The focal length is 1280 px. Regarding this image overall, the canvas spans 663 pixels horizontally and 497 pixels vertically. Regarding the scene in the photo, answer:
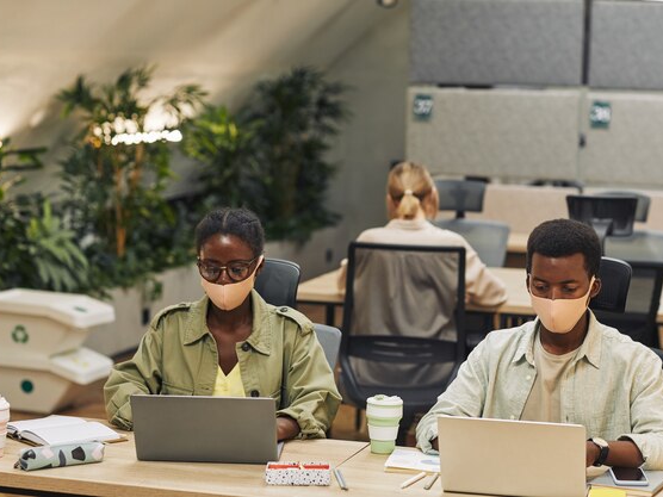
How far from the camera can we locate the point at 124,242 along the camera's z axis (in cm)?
672

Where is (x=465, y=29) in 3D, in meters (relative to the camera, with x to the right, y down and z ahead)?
(0.74, -1.21, 7.02)

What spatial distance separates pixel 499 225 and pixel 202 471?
3.01 metres

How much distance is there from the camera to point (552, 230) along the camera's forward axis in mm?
2521

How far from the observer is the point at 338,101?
8945 mm

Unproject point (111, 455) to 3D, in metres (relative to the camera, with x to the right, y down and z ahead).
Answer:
(-0.44, 0.42, 2.59)

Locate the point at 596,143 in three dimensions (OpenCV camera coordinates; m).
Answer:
(1.43, -0.57, 6.89)

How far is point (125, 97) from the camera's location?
6388mm

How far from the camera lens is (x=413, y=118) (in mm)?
7080

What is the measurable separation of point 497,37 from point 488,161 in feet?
2.23

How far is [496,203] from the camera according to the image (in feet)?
22.7

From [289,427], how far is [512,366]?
1.58ft

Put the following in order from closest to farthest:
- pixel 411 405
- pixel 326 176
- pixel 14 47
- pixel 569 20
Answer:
pixel 411 405 < pixel 14 47 < pixel 569 20 < pixel 326 176

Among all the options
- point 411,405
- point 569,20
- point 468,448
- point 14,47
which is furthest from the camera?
point 569,20

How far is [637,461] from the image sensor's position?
2429 mm

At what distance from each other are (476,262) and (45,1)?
2.31m

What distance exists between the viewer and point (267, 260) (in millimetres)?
3294

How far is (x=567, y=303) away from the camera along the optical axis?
251 centimetres

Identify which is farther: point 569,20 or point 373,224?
point 373,224

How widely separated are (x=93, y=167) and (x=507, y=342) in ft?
13.6

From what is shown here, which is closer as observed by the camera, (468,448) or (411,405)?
(468,448)

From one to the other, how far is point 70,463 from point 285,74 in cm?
635

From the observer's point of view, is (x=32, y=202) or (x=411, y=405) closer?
(x=411, y=405)
